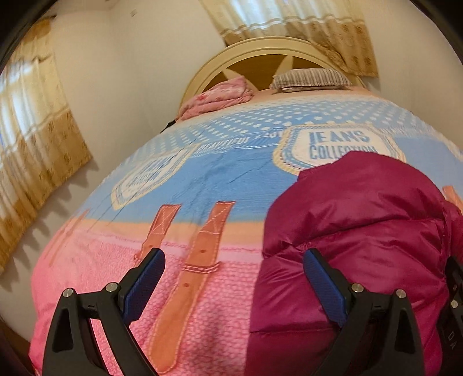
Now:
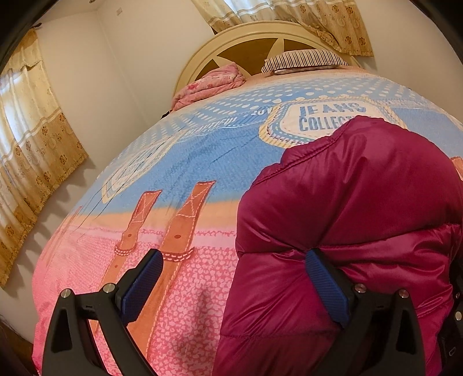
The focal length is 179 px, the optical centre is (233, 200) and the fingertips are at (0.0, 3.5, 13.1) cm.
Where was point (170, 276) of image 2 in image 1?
[198, 286]
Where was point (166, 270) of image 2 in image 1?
[194, 281]
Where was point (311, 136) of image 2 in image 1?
[319, 164]
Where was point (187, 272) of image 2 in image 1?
[215, 283]
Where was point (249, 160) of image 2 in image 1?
[265, 184]
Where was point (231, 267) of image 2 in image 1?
[255, 279]
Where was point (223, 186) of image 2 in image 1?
[243, 207]
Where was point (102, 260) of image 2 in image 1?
[120, 268]
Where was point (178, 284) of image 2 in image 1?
[207, 293]
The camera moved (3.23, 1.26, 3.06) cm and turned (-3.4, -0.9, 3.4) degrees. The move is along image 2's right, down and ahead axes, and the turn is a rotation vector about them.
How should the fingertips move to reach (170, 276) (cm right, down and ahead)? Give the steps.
Same point in image 1: (198, 286)
Lens distortion: too large to triangulate
Depth ≈ 15.8 cm
Right of the camera ≈ -6.2 cm
Down from the camera ≈ 7.6 cm
Offset = (right, down, depth) - fingertips = (-6.2, 7.6, 15.8) - (0.0, 3.5, 13.1) = (-6.2, 4.1, 2.7) cm
If I closed now, would that point be between the fingertips? no
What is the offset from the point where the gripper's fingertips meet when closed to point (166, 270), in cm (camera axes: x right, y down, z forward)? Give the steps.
Same point in image 1: (194, 281)
Lens distortion: too large to triangulate
Depth ≈ 16.5 cm
Right of the camera ≈ -6.8 cm
Down from the camera ≈ 7.2 cm
Offset = (right, down, depth) - fingertips = (-6.8, 7.2, 16.5) - (0.0, 3.5, 13.1) = (-6.8, 3.7, 3.4) cm
If I closed now, would that point be between the fingertips? no
